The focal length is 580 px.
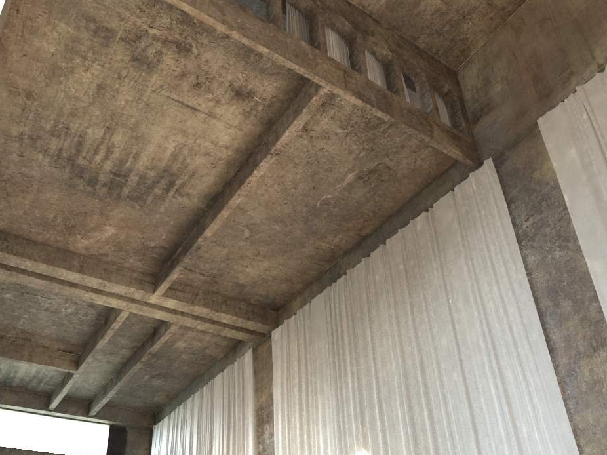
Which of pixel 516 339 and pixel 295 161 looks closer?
pixel 516 339

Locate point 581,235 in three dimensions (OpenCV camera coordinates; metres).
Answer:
(4.10, 0.13, 8.65)

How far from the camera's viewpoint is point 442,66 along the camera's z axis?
1261 cm

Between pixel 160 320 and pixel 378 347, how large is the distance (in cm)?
729

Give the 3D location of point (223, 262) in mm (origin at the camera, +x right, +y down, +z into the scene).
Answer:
(-1972, 861, 14157)

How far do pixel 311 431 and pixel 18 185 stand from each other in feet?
26.5

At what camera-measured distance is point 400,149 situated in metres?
11.5

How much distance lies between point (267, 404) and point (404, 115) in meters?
8.47

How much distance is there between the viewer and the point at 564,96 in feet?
33.3

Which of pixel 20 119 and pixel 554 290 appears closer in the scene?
pixel 554 290

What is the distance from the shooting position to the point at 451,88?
12.3 m

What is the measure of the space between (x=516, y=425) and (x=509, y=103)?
5.94m

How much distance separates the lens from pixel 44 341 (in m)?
16.9

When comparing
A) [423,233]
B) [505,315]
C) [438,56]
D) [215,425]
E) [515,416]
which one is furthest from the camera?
[215,425]

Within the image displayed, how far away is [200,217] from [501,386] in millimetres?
7209

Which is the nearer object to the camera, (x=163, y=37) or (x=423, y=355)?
(x=163, y=37)

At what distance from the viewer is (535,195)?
388 inches

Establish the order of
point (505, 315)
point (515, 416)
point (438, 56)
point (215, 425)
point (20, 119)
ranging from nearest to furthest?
1. point (515, 416)
2. point (505, 315)
3. point (20, 119)
4. point (438, 56)
5. point (215, 425)

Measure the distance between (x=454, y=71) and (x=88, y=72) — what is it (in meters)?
7.40

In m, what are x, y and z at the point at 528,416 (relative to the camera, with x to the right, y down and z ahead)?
(3.33, 2.78, 8.25)

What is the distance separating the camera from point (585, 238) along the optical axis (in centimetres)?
858

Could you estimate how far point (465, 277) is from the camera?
10291mm

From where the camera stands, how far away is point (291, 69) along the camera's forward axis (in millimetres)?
9297
